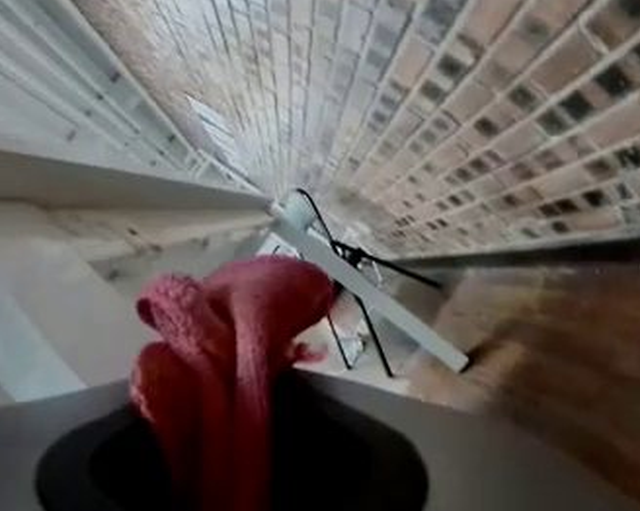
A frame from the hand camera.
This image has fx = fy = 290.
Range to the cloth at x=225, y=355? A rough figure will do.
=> Roughly 0.08 meters
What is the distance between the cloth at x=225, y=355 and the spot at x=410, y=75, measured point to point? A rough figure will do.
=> Roughly 0.60 meters
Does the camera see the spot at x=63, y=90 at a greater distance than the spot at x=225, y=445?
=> Yes
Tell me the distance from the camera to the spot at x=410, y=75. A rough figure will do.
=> Roughly 0.51 meters
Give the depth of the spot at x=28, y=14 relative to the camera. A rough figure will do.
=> Roughly 0.76 meters
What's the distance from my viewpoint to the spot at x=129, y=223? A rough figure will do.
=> Roughly 0.19 meters
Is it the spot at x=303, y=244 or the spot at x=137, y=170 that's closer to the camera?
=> The spot at x=137, y=170
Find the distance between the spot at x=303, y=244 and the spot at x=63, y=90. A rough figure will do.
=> Roughly 2.12 meters
